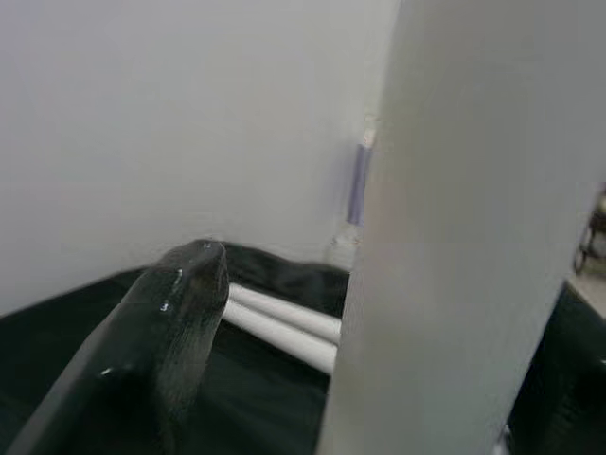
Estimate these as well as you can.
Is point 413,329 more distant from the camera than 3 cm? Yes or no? Yes.
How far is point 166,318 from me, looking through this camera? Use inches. I'd say 2.5 in.
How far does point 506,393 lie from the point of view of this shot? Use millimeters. Maybe 66 mm.
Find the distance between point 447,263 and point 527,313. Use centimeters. Just about 1.5 cm.
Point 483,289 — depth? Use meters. Approximately 0.060 m.
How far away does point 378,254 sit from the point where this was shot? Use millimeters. Roughly 69 mm.
